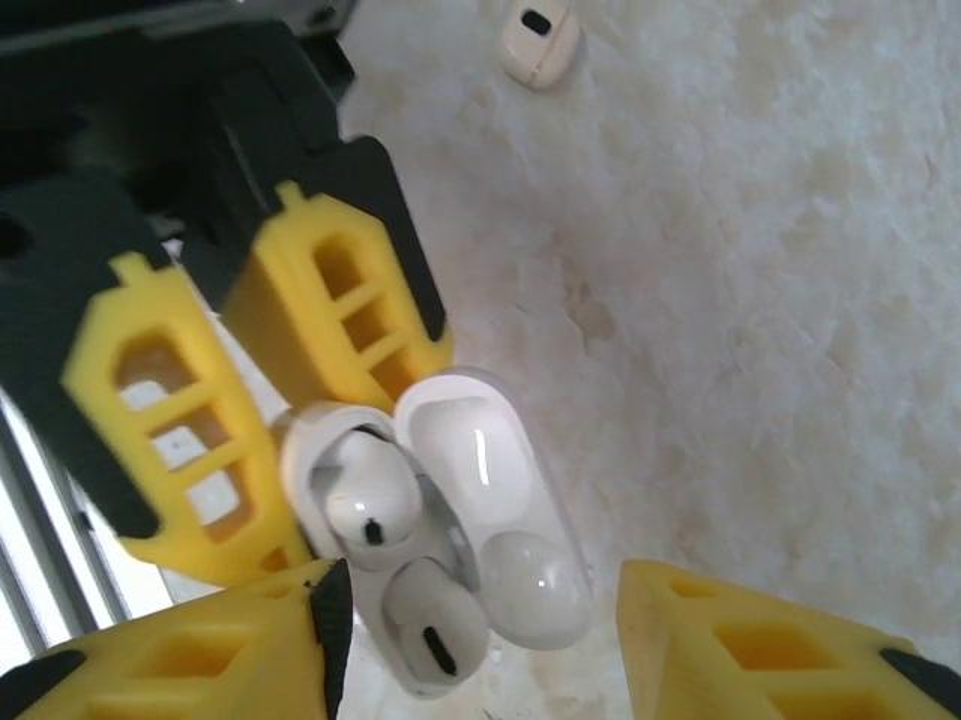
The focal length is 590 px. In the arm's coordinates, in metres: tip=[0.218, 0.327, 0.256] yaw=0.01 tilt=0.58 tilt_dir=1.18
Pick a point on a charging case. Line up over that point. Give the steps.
Charging case: pixel (496, 528)
Going straight down, the gripper lands at: (467, 569)
Gap right in the image ≈ 0.004 m
Gap up in the image ≈ 0.008 m
Image right, in the arm's axes = (cos(yaw), sin(yaw)) = (cos(0.01), sin(0.01)) = (1.000, 0.010)
Image up, in the arm's axes = (-sin(yaw), cos(yaw)) = (-0.010, 1.000)
Move = gap right × image right + gap up × image up = 0.004 × (1.000, 0.010) + 0.008 × (-0.010, 1.000) = (0.004, 0.008) m
Target = tip + move = (0.218, 0.327) + (0.004, 0.008) = (0.222, 0.335) m
Length of the move = √(0.004² + 0.008²) = 0.009 m
Lined up before the move (within 0.02 m)? 0.009 < 0.02, so yes
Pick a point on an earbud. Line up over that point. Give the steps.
Earbud: pixel (371, 503)
Going straight down, the gripper lands at: (467, 569)
Gap right in the image ≈ -0.018 m
Gap up in the image ≈ 0.014 m
Image right, in the arm's axes = (cos(yaw), sin(yaw)) = (cos(0.01), sin(0.01)) = (1.000, 0.010)
Image up, in the arm's axes = (-sin(yaw), cos(yaw)) = (-0.010, 1.000)
Move = gap right × image right + gap up × image up = -0.018 × (1.000, 0.010) + 0.014 × (-0.010, 1.000) = (-0.018, 0.014) m
Target = tip + move = (0.218, 0.327) + (-0.018, 0.014) = (0.200, 0.341) m
Length of the move = √((-0.018)² + 0.014²) = 0.023 m
Lined up before the move (within 0.02 m)? 0.023 ≥ 0.02, so no
